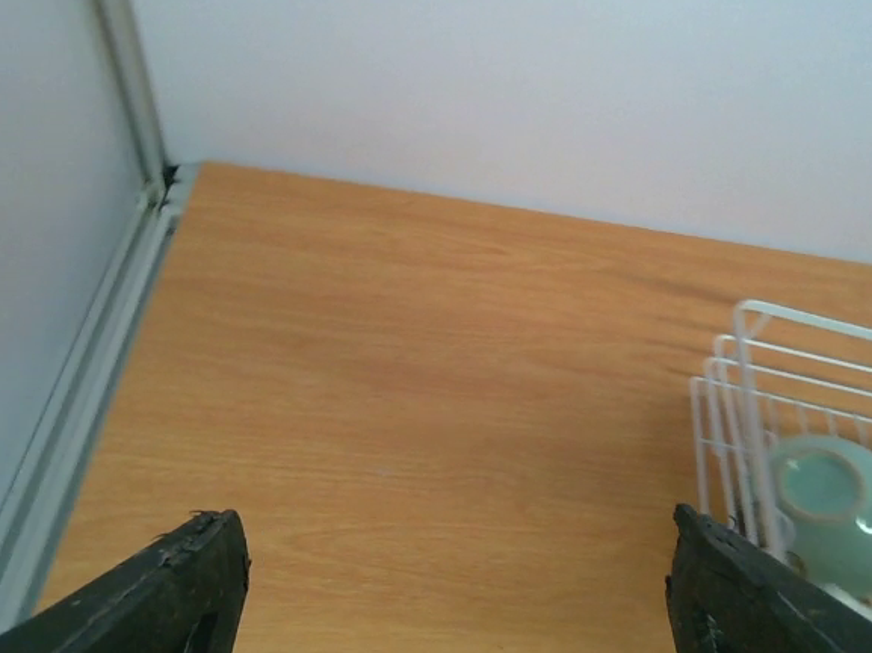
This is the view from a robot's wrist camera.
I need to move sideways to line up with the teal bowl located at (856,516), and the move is ten inches to the right.
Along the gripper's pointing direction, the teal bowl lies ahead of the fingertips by nine inches.
